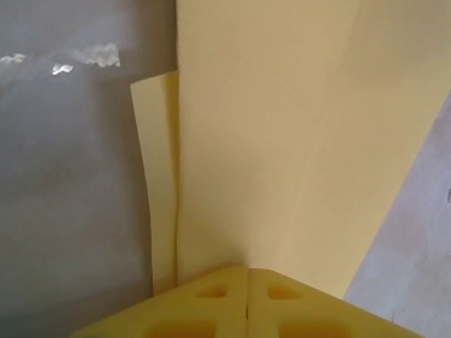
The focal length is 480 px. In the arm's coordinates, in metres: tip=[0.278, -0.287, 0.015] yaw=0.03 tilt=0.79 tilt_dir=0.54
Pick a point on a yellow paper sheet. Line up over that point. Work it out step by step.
Yellow paper sheet: pixel (320, 1)
Where the gripper would land: (239, 287)
Gap right in the image ≈ 0.019 m
Gap up in the image ≈ 0.058 m
Image right, in the arm's axes = (cos(yaw), sin(yaw)) = (cos(0.03), sin(0.03)) = (1.000, 0.030)
Image up, in the arm's axes = (-sin(yaw), cos(yaw)) = (-0.030, 1.000)
Move = gap right · image right + gap up · image up = 0.019 · (1.000, 0.030) + 0.058 · (-0.030, 1.000) = (0.017, 0.059) m
Goal = tip + move = (0.278, -0.287) + (0.017, 0.059) = (0.295, -0.228) m
Length of the move = √(0.017² + 0.059²) = 0.061 m
Lined up already (within 0.02 m)? 0.061 ≥ 0.02, so no
